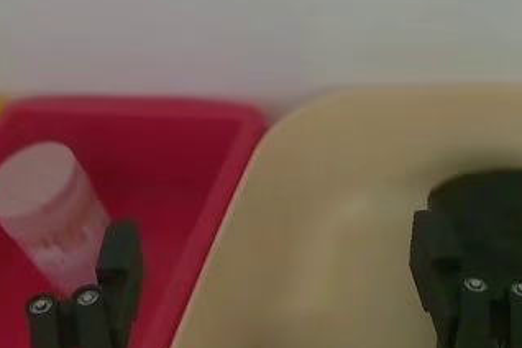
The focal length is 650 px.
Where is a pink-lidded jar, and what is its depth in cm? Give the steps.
Location: (41, 197)
Endpoints: (18, 243), (92, 188)
Size in the image = sqrt((92 - 18)^2 + (243 - 188)^2) = 92 px
Actual size: about 4.5 cm
Distance = focal length * actual size / size in the image = 650 * 4.5 / 92 = 31.8 cm
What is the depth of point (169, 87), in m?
0.380
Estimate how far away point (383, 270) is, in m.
0.330
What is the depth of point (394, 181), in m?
0.351
